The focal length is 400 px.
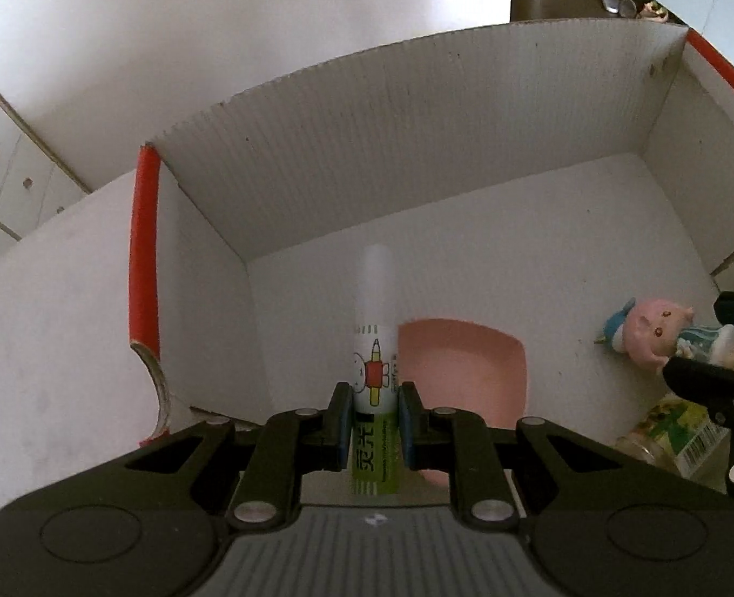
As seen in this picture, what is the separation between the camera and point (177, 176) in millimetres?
151

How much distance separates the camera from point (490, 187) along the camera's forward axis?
8.60 inches

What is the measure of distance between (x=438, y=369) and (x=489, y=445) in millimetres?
86

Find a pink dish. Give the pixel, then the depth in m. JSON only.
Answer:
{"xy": [465, 357], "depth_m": 0.167}

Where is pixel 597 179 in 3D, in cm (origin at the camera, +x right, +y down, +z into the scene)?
(14.1, -7.3, 21.1)

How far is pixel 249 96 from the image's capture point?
131 millimetres

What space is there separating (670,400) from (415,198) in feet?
0.54

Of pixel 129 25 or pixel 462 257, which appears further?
pixel 129 25

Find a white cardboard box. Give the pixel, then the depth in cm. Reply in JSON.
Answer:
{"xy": [432, 151], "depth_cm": 18.3}

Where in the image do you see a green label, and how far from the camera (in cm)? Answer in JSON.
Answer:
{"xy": [373, 346], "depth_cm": 13.9}

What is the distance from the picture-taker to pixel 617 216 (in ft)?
0.66

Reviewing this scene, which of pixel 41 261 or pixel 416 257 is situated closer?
pixel 416 257

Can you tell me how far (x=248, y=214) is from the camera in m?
0.19

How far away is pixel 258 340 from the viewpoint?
20.5 cm

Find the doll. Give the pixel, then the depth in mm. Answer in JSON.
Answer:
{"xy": [654, 330], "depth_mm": 144}

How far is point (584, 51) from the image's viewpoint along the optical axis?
138mm

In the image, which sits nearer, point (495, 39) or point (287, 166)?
point (495, 39)

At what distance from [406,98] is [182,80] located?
90.2 cm

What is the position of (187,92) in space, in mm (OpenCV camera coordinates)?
(-443, -502, 830)

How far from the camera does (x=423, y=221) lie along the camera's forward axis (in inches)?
8.56

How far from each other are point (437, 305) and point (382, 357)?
0.07 metres
